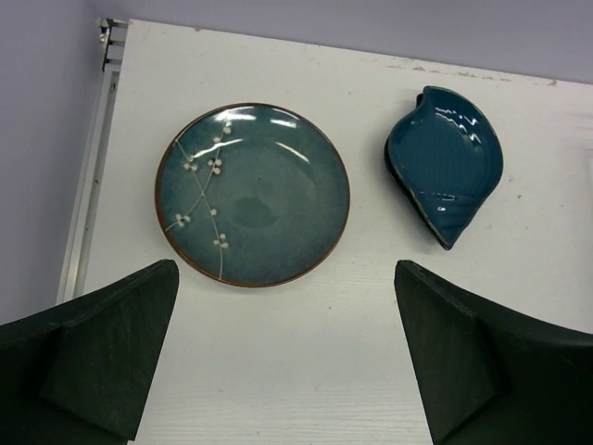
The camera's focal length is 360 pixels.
### Where in the image do you see a metal rail, and how far from the camera (in centimetres)? Return JSON.
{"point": [88, 177], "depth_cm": 43}

### Do you know how wide the leaf dish is (centimetres)? A rough figure will do. Return JSON.
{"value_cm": 15}

